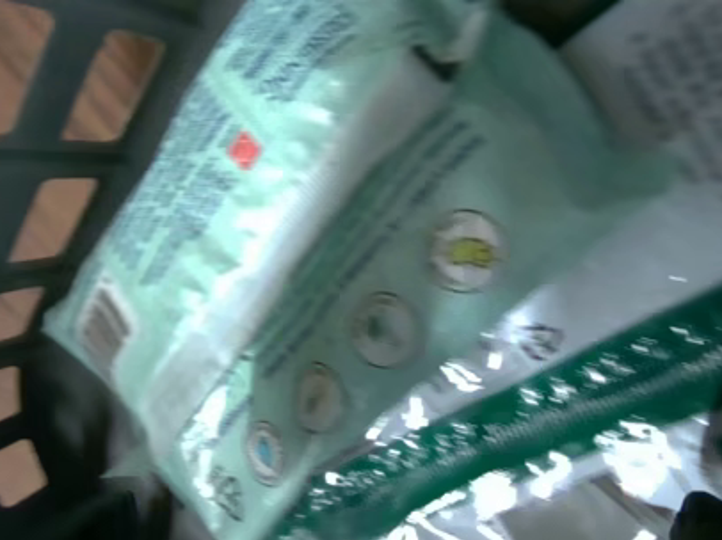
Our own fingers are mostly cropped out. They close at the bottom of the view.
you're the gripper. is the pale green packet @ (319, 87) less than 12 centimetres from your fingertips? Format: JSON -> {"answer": true}
